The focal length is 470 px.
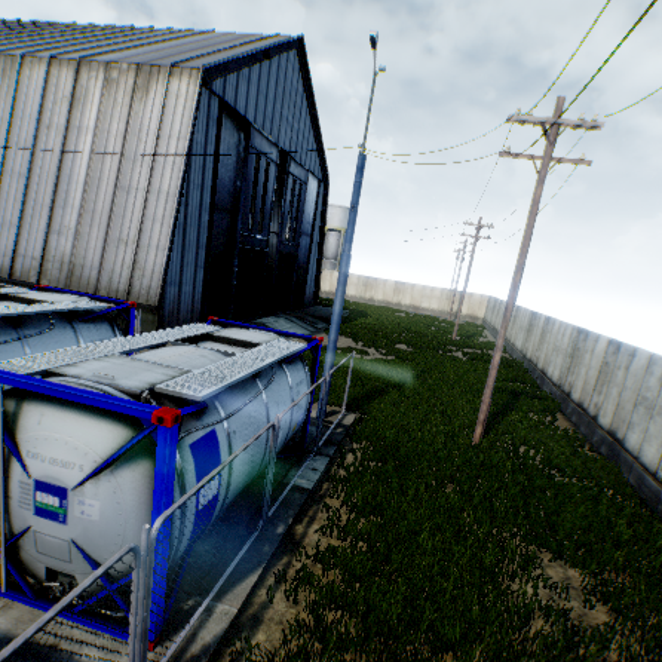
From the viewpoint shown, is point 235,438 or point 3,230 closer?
point 235,438

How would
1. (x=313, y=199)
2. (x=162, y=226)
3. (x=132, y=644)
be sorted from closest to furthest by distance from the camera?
(x=132, y=644) < (x=162, y=226) < (x=313, y=199)

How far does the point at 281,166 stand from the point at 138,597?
41.5 m

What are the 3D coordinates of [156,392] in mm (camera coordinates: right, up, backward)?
(-2242, -810, -5980)

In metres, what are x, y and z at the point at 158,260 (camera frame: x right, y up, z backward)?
(-7.05, 2.77, -19.55)

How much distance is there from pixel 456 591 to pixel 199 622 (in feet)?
12.6

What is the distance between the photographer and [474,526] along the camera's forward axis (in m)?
9.51

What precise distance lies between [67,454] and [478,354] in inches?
1218

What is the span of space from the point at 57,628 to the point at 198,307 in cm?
1896

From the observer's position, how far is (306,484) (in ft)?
33.5

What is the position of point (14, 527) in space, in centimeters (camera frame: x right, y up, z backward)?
(-398, -248, -560)

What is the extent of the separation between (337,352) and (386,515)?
1614 centimetres

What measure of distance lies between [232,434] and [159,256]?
14474mm

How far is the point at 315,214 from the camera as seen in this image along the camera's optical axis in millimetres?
40649

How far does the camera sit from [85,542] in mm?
5341

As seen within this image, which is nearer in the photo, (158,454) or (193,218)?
(158,454)

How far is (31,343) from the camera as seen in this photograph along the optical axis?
9574 mm

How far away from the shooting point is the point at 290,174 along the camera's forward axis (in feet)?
108

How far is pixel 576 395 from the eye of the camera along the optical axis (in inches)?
776

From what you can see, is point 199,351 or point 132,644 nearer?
point 132,644

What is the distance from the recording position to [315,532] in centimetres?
855

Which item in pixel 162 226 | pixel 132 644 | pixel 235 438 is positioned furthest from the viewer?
pixel 162 226

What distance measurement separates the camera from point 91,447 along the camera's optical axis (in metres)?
5.27
